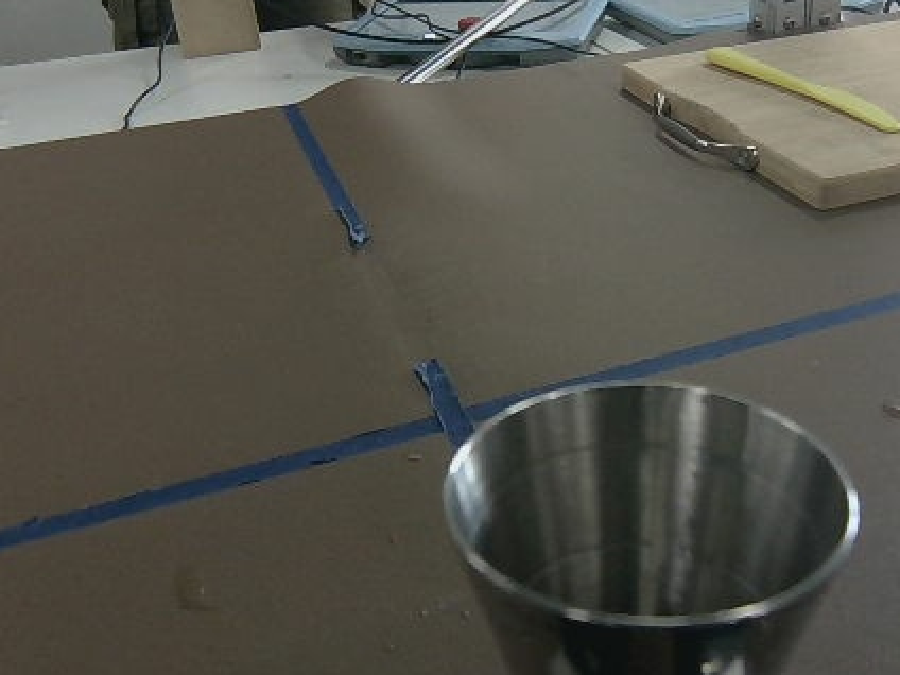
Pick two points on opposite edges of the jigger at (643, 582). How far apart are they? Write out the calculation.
Physical size ~ 5.5 cm
Opposite edges: (472, 582), (826, 582)
Size in the image = 826 - 472 = 354 px
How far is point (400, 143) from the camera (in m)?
0.601
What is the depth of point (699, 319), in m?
0.399
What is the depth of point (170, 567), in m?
0.289
